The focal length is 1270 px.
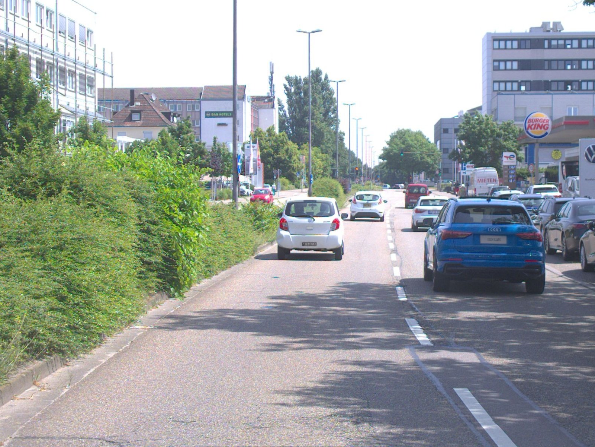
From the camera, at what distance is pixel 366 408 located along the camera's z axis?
973 centimetres

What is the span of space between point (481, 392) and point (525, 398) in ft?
1.40

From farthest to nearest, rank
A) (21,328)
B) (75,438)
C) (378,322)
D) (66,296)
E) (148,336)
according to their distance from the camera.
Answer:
(378,322) > (148,336) > (66,296) > (21,328) > (75,438)

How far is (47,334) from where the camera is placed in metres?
10.1

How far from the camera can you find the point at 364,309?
1852 centimetres

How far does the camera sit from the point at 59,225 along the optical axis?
1234cm

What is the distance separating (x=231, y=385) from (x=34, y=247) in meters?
2.37

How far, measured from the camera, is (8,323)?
9679 mm

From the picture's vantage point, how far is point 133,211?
14766mm

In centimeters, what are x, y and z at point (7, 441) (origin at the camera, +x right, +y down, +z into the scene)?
(-185, 138, 811)

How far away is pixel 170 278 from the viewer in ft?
62.4

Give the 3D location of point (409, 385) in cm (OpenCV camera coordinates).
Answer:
(97, 139, 1102)

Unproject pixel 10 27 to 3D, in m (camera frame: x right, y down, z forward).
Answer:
(-15.95, -10.85, 70.67)

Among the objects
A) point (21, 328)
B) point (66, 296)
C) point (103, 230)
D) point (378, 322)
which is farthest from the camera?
point (378, 322)

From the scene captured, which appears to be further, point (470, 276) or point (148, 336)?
point (470, 276)

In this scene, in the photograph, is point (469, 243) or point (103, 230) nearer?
point (103, 230)

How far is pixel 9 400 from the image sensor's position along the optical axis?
9.25 m

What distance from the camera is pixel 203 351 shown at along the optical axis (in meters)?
13.1

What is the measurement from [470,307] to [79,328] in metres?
8.99

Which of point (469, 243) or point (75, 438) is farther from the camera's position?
point (469, 243)

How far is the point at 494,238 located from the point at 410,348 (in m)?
6.64

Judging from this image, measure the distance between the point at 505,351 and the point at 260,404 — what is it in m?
4.57

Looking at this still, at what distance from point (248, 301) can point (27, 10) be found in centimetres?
5888
